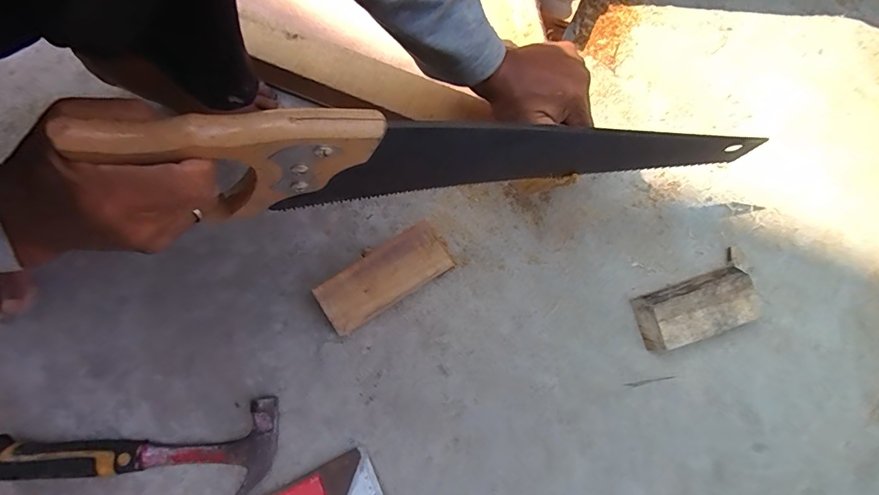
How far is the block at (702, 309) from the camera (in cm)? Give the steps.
Opposite edges: (639, 330), (755, 289)
Actual size ≈ 13.0 cm
Size in the image = √((755 − 639)² + (330 − 289)²) = 123 px
Focal length ≈ 420 px
Distance = focal length × actual size / size in the image = 420 × 13.0 / 123 = 44.4 cm
